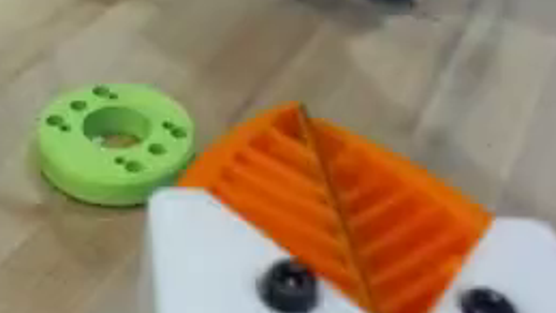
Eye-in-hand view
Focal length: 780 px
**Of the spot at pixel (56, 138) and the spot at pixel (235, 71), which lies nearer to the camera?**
The spot at pixel (56, 138)

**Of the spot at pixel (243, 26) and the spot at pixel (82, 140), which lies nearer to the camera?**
The spot at pixel (82, 140)

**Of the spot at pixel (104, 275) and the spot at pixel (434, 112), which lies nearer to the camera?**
The spot at pixel (104, 275)

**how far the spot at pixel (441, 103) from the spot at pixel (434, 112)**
Approx. 0.010 m

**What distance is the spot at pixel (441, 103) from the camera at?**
Approx. 0.515 m

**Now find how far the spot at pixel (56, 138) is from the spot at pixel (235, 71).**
Approx. 0.148 m

